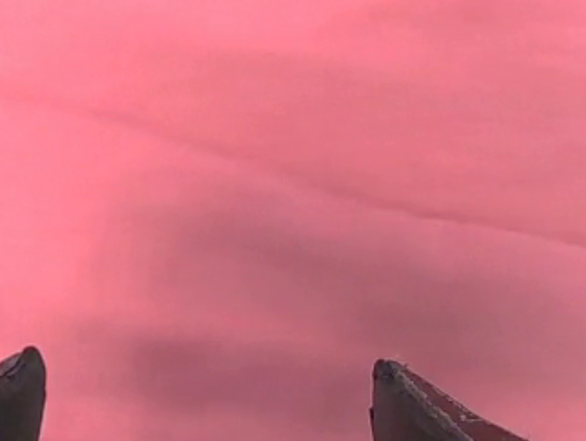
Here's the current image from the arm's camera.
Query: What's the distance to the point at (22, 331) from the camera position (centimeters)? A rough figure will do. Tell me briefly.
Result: The camera is separated from the point at (22, 331) by 20 cm.
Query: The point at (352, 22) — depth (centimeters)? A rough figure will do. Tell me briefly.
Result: The camera is separated from the point at (352, 22) by 21 cm.
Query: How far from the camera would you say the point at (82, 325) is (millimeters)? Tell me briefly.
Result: Along the camera's viewing axis, the point at (82, 325) is 202 mm out.
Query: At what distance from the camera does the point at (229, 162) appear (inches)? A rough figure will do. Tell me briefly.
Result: The camera sees the point at (229, 162) at a depth of 8 in.
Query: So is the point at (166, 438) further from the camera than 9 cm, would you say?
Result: yep
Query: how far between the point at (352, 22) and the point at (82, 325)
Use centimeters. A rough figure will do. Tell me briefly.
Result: The point at (82, 325) lies at a distance from the point at (352, 22) of about 12 cm.
